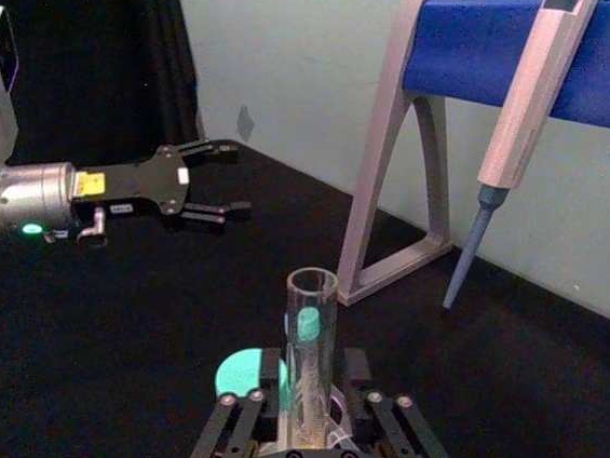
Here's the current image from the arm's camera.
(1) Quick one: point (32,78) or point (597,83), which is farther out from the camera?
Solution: point (32,78)
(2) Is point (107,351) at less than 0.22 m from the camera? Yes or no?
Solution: no
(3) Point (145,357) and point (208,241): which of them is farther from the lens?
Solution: point (208,241)
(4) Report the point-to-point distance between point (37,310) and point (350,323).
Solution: 0.316 m
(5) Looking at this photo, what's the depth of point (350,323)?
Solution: 0.401 m
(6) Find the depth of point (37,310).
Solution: 0.422 m
